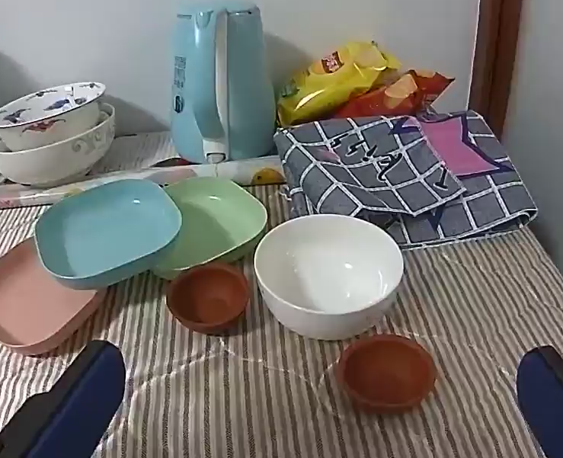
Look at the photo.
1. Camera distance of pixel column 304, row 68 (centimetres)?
70.3
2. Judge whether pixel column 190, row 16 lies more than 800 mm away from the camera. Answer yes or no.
no
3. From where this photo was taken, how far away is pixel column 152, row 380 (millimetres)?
361
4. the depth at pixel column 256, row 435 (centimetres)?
31.9
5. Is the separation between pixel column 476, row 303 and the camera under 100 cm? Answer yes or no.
yes
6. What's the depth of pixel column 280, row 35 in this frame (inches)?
26.5
